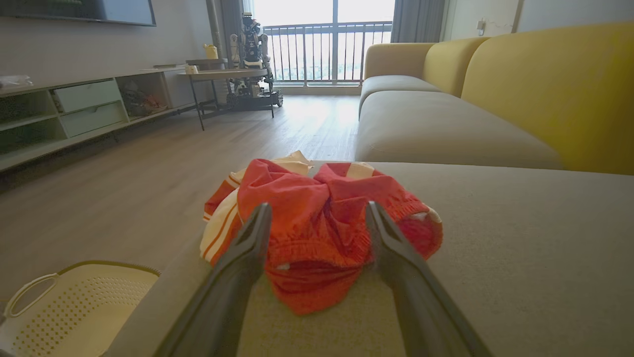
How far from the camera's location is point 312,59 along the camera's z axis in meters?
3.64

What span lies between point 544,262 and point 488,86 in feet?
3.86

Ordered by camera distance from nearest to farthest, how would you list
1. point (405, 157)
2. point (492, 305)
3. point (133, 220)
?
point (492, 305) → point (405, 157) → point (133, 220)

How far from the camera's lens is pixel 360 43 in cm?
344.1

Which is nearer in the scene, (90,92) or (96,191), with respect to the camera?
(96,191)

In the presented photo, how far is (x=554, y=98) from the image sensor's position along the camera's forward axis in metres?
0.72

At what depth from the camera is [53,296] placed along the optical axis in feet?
1.92

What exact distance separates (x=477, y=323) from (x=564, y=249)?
0.16 m

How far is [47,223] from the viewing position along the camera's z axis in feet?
3.35

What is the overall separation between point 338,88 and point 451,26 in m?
1.54

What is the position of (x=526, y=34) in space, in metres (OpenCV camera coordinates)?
(0.871, -0.560, 0.948)

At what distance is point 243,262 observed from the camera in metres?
0.07

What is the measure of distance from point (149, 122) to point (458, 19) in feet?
10.79

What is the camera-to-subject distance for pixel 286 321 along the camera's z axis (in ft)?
0.73

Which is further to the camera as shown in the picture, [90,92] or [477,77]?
[90,92]

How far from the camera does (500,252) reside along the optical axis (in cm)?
26.8

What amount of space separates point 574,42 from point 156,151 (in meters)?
2.20

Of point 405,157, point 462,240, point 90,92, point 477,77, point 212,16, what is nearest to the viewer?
point 462,240

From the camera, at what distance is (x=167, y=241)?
0.92 metres

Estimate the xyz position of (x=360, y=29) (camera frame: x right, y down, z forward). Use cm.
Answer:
(64.4, -199.2, 336.6)

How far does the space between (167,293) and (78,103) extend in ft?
5.99

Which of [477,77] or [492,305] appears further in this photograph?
[477,77]

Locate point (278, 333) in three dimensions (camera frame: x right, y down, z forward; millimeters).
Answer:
(-33, 145, 214)
